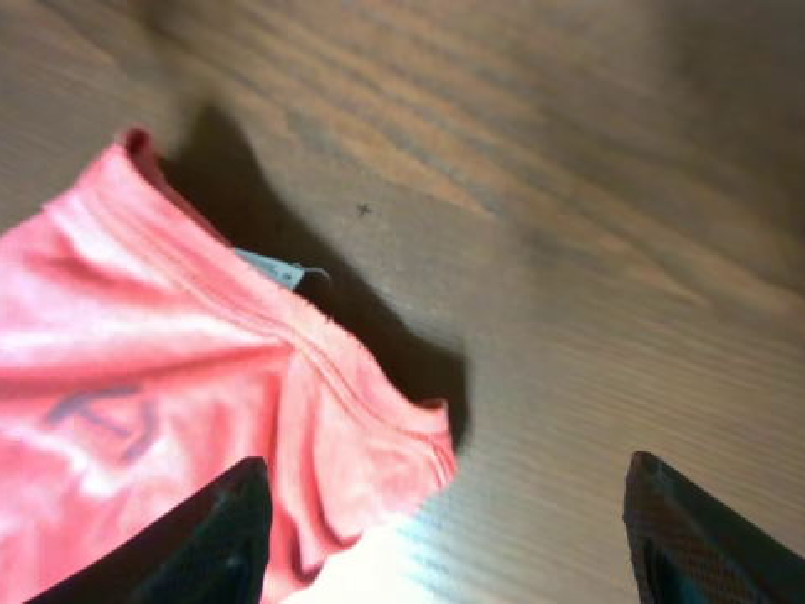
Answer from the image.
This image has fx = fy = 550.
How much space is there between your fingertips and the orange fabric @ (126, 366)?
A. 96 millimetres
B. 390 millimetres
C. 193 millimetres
C
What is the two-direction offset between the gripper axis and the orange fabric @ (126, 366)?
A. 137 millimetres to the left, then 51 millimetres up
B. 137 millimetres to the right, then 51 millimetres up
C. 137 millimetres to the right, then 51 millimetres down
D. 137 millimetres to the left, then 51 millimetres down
D
